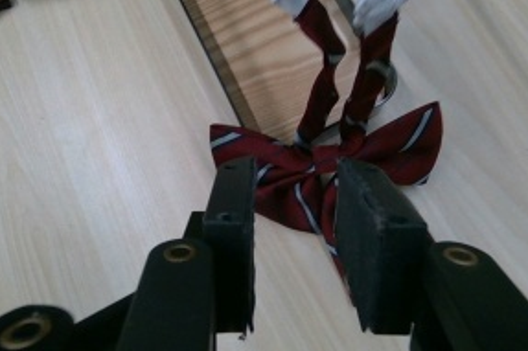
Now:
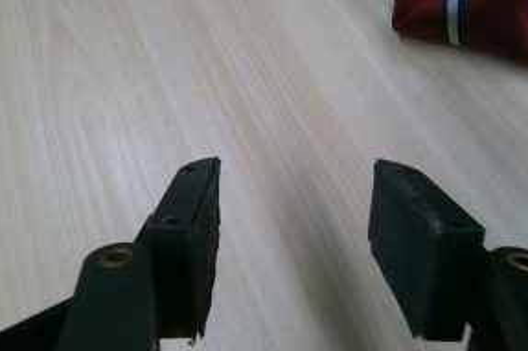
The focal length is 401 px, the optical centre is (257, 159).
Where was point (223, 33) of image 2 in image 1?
[125, 184]
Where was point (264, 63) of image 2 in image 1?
[149, 207]
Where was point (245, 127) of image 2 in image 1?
[136, 250]
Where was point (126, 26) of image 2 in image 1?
[60, 170]
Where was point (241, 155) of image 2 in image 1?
[133, 268]
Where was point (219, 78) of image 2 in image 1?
[121, 215]
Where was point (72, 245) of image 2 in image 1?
hidden
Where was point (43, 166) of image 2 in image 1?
[5, 267]
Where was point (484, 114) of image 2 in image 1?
[272, 253]
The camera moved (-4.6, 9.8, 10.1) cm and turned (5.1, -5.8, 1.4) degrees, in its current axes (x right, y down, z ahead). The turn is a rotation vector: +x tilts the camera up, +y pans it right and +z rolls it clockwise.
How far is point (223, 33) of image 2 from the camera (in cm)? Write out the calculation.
In image 1: (125, 184)
Lens distortion: small
Without the rotation = (125, 184) rotated by (-5.1, 5.8, -1.4) degrees = (169, 222)
Disparity in y = 222 - 33 = 189 px
Pixels from centre = 222 - 159 = 63 px
Depth = (focal length * move down - pixels from centre * move ahead) / disparity = (401 * 9.8 - 63 * 10.1) / 189 = (3929.8 - 636.3) / 189 = 3293.5 / 189 = 17.4 cm
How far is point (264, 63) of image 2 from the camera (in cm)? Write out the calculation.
In image 1: (149, 207)
Lens distortion: small
Without the rotation = (149, 207) rotated by (-5.1, 5.8, -1.4) degrees = (192, 244)
Disparity in y = 244 - 63 = 181 px
Pixels from centre = 244 - 159 = 85 px
Depth = (focal length * move down - pixels from centre * move ahead) / disparity = (401 * 9.8 - 85 * 10.1) / 181 = (3929.8 - 858.5) / 181 = 3071.3 / 181 = 17.0 cm
